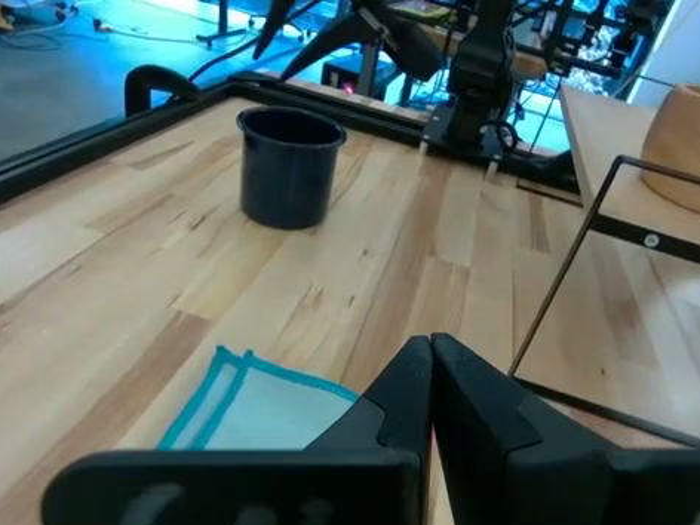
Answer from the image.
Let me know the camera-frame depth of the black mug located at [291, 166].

42.7cm

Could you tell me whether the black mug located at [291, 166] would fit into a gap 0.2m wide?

yes

